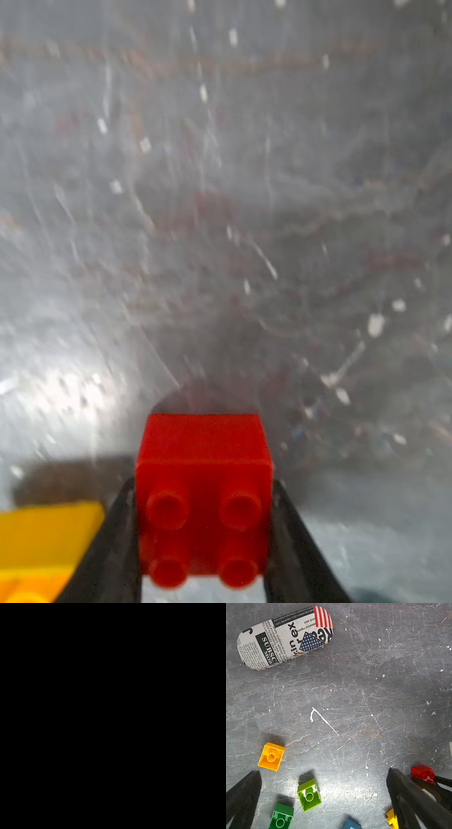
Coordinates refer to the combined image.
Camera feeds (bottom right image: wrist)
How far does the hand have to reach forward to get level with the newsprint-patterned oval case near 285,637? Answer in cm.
about 17.1 cm

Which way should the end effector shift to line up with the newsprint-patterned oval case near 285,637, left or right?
left

